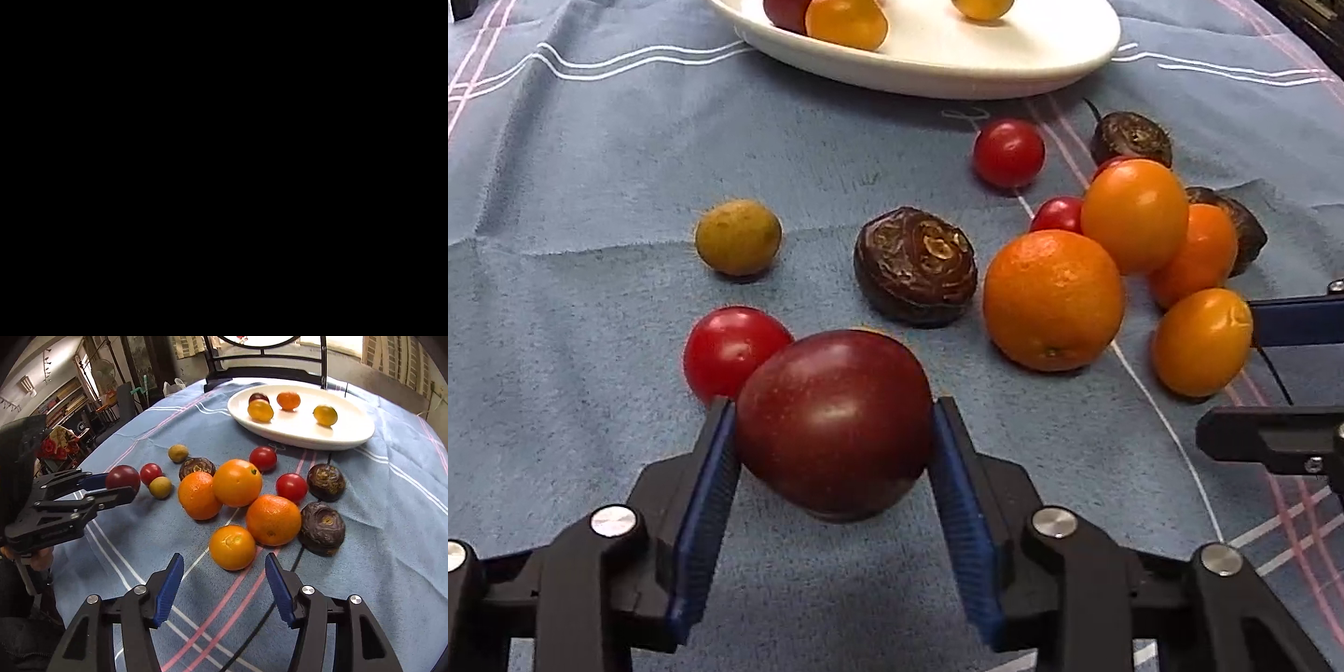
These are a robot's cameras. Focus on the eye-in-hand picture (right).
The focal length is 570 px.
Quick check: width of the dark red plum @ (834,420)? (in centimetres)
Approximately 3.8 centimetres.
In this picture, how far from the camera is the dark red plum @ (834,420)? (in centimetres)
Approximately 9.9 centimetres.
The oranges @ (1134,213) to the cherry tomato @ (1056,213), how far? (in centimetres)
Approximately 3.5 centimetres.
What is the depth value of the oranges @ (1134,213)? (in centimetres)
Approximately 16.2 centimetres.
